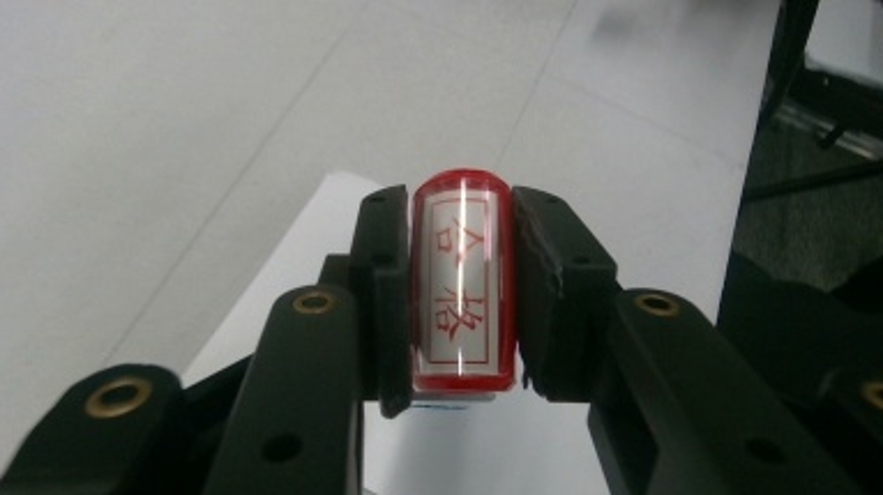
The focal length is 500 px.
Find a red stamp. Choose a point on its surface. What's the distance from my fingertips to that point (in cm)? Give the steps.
Where the fingertips would meet: at (446, 254), depth ≈ 10.8 cm
Red stamp: at (462, 282), depth ≈ 10.2 cm
Forward = object depth - fingertip depth = 10.2 - 10.8 = -0.6 cm
Right of the fingertips ≈ 0.3 cm
Down from the fingertips ≈ 0.6 cm
Distance = √(forward² + right² + down²) = √((-0.6)² + 0.3² + 0.6²) = 0.9 cm
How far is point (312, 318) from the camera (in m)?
0.08
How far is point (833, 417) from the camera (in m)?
0.06
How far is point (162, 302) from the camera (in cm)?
17.9
